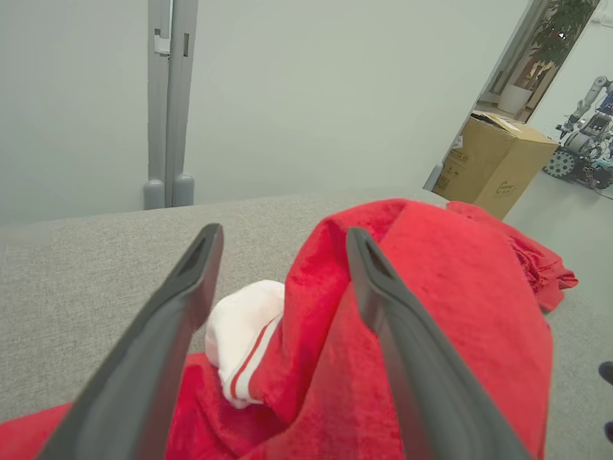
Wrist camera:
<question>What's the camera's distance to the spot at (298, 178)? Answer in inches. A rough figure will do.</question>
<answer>29 inches</answer>
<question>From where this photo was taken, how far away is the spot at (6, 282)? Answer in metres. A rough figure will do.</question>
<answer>0.17 metres</answer>
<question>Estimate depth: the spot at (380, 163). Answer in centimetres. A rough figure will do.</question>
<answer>84 centimetres</answer>
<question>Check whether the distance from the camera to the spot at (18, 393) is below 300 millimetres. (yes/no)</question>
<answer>Yes</answer>
